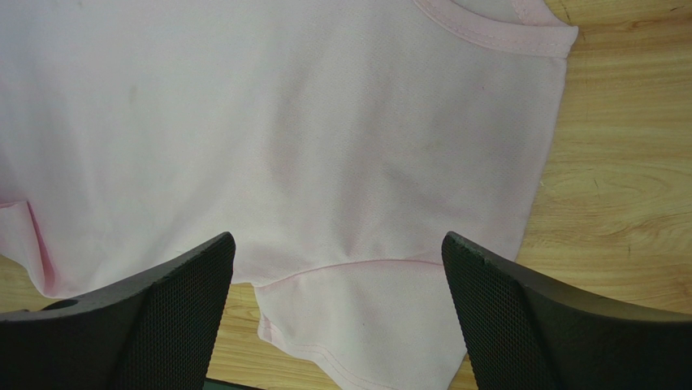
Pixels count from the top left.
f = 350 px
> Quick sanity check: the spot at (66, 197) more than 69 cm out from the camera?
Nope
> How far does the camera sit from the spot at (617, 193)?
18.5 cm
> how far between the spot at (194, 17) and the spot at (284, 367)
28.2 cm
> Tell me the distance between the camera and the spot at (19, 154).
35.0 cm
